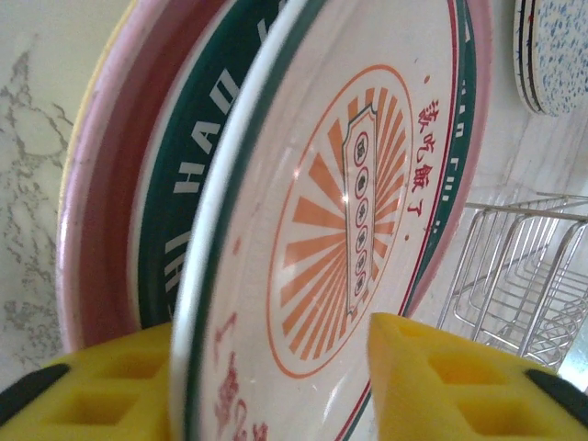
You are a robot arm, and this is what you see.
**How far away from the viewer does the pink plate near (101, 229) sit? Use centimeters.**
7.0 centimetres

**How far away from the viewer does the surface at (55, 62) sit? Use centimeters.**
8.5 centimetres

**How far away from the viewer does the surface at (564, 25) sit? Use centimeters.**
24.7 centimetres

